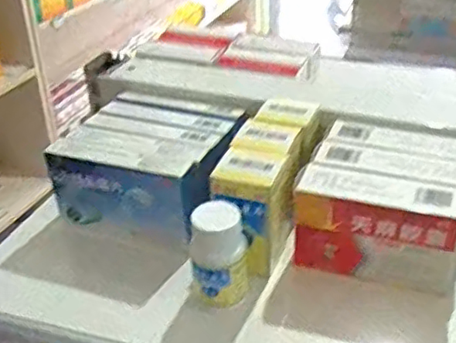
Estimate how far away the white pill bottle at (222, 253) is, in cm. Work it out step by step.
Edge pixels: (216, 199), (220, 307)
Actual span ≈ 8.2 cm
Span in the image = √((220 − 216)² + (307 − 199)²) = 108 px
Focal length ≈ 610 px
Depth = focal length × actual span ÷ span in the image = 610 × 8.2 ÷ 108 = 46.3 cm
